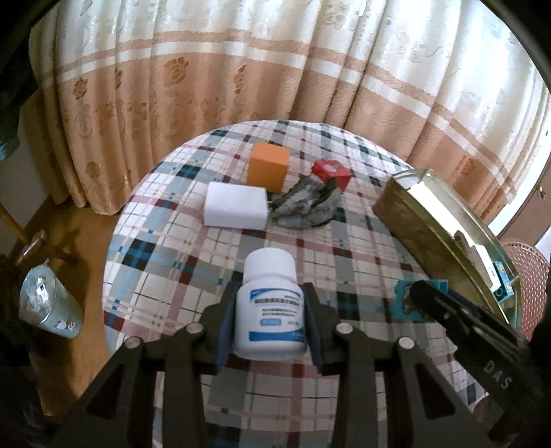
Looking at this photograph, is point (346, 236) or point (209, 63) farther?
point (209, 63)

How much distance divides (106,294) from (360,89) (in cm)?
54.8

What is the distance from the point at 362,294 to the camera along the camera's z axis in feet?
0.536

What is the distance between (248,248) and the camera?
6.69 inches

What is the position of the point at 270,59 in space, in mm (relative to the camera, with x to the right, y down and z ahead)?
(2, -426, 379)

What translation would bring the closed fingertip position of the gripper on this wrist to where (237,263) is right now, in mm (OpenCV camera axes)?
(-24, -14, 27)

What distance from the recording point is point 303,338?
0.284 ft

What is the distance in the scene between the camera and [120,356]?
5.4 cm

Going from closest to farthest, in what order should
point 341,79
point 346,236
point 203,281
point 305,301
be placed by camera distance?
point 305,301 → point 203,281 → point 346,236 → point 341,79

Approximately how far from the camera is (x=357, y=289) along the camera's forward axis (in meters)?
0.166

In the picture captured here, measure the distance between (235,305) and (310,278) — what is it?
82mm

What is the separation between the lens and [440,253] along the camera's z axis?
0.569 feet

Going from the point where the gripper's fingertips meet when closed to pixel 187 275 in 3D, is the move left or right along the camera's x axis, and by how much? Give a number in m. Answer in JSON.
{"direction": "left", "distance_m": 0.056}

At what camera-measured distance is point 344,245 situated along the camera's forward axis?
196mm

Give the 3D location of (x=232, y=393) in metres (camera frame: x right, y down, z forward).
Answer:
(-0.020, 0.088, 0.093)

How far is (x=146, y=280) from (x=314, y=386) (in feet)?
0.426

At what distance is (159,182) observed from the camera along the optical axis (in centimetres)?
18.4

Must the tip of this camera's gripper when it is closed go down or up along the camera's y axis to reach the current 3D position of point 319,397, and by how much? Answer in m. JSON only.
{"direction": "down", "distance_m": 0.066}

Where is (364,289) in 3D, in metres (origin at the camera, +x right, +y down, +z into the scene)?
(0.083, 0.047, 0.167)

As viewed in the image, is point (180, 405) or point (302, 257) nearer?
point (180, 405)

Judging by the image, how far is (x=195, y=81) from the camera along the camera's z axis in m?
0.436

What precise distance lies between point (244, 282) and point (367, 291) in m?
0.119

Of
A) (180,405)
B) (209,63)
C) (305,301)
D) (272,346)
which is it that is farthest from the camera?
(209,63)

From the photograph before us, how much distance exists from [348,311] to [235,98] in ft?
1.553

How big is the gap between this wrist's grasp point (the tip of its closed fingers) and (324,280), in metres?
0.058

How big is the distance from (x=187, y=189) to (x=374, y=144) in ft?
1.390

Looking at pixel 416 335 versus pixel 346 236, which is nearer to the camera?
pixel 416 335
